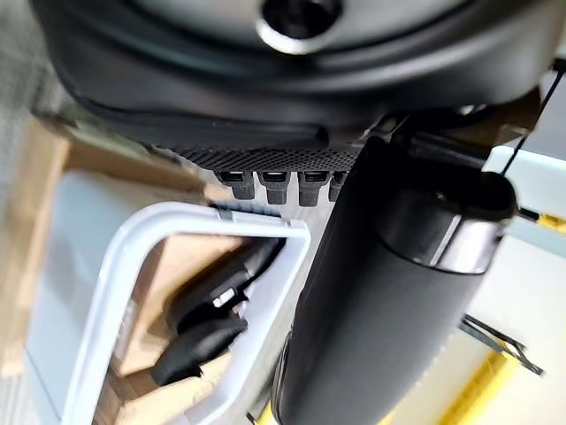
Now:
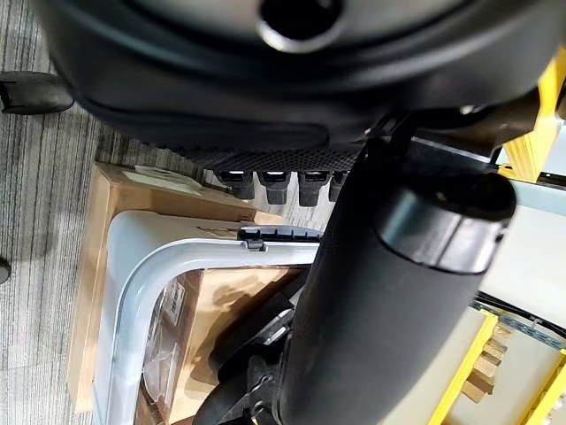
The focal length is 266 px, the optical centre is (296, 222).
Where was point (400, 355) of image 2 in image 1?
on the gripper
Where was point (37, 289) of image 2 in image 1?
out of view
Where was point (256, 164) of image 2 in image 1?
on the gripper
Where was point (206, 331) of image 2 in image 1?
[162, 289]
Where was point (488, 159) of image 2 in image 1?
on the gripper
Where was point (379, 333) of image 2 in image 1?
on the gripper
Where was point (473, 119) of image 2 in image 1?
on the gripper
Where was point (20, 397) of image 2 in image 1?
out of view
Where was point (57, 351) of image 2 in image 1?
out of view
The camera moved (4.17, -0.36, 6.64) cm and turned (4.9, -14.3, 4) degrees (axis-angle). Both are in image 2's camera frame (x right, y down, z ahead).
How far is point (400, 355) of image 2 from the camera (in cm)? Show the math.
Match in image 1: it moves with the camera, so can't triangulate
Depth ≈ 6.2 cm
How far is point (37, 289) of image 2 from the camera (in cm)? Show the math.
Match in image 1: out of view, so can't triangulate
Depth ≈ 56.3 cm
